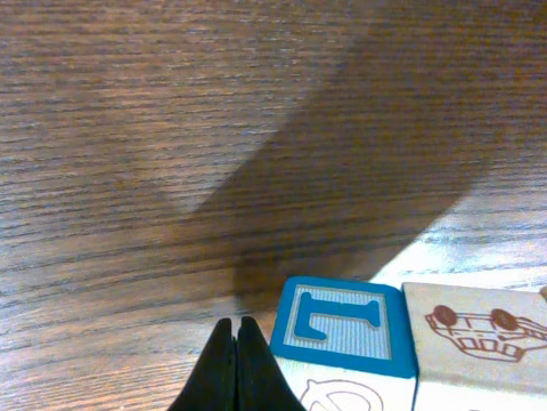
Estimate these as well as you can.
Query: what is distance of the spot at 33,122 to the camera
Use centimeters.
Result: 7.0 cm
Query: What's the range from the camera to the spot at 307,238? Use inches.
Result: 4.0 in
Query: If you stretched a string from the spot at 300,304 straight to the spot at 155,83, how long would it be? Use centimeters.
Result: 6.1 cm
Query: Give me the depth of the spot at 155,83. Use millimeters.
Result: 75 mm
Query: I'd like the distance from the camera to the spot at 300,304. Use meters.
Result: 0.092 m
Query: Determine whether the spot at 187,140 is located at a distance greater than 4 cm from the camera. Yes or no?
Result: Yes
